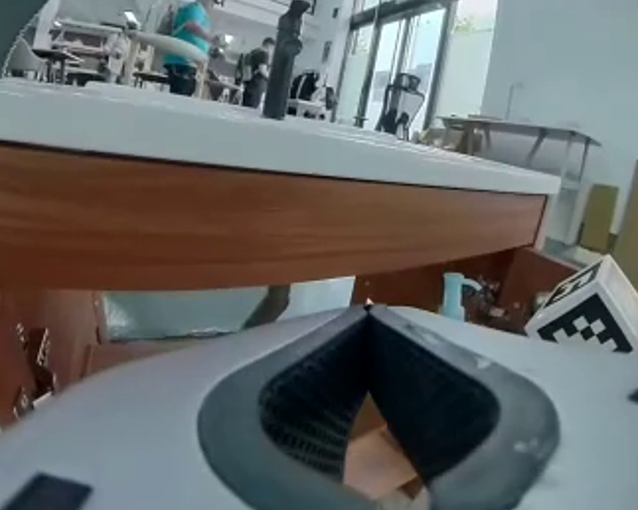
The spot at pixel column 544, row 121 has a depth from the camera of 182 cm.
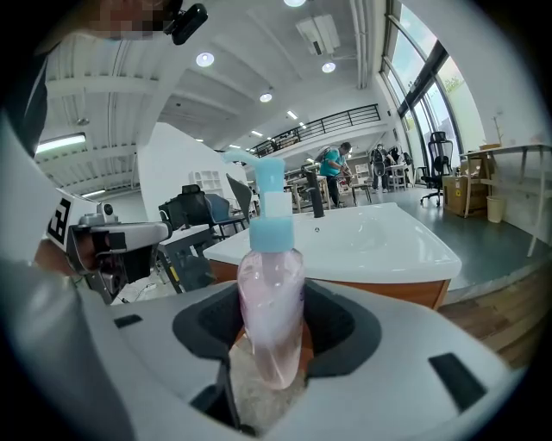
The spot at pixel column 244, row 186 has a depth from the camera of 81 cm.
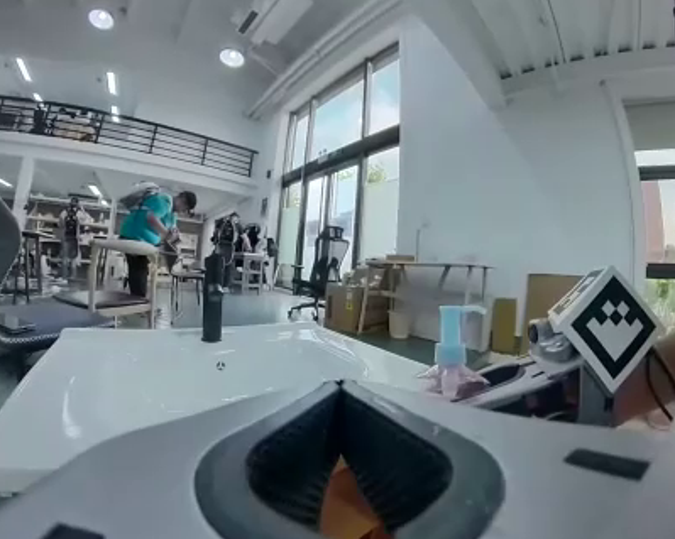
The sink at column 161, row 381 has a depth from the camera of 34 cm.
